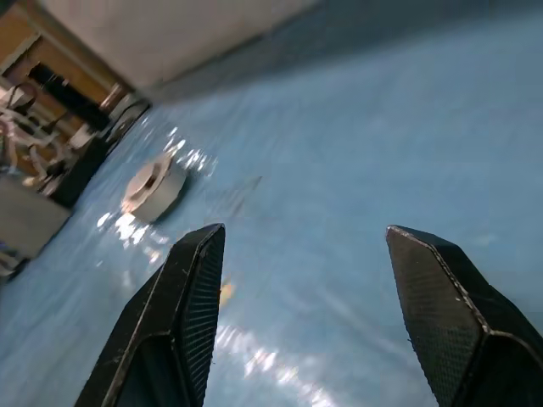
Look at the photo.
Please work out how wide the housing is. 0.081m
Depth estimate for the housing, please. 0.393m
